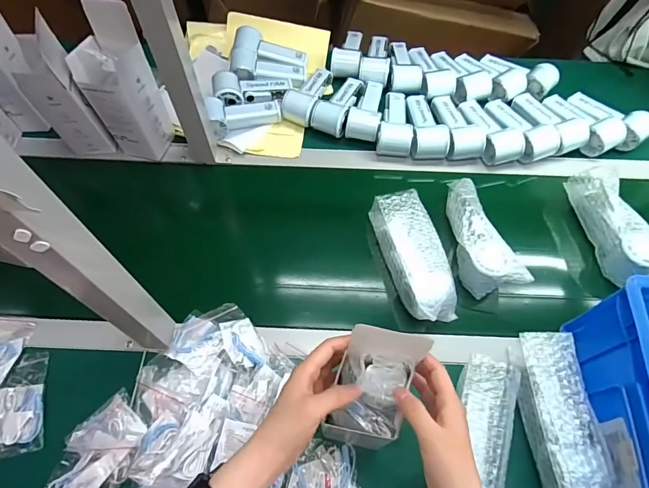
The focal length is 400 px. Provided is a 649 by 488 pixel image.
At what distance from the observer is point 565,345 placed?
514 mm

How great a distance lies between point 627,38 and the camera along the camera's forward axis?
84.4 centimetres

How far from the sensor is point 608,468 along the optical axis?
0.446 metres

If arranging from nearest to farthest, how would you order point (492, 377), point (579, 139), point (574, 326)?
point (492, 377) < point (574, 326) < point (579, 139)

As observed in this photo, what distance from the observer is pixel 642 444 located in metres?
0.397

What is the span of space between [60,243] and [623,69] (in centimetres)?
106.9

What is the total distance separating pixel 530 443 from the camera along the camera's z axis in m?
0.503

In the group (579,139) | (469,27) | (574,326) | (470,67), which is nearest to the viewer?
(574,326)

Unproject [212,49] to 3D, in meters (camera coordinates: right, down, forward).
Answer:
(-0.234, -0.406, 0.841)

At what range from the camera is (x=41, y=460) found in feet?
1.678

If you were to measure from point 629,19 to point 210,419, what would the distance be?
1.084m

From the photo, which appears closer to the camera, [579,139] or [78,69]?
[78,69]

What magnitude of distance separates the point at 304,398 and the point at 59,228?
0.245m

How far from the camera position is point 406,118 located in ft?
2.488

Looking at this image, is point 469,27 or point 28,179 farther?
point 469,27

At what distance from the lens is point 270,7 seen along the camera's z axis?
169.0 cm

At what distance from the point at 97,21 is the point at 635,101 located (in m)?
1.017

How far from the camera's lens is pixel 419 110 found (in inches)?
30.19

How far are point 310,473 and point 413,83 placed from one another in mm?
691

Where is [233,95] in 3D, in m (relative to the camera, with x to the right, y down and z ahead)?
(-0.170, -0.276, 0.748)

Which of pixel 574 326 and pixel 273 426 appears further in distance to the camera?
pixel 574 326

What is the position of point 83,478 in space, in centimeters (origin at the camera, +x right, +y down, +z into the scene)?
(-28.6, 27.7, 47.7)

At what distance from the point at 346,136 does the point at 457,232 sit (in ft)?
0.901
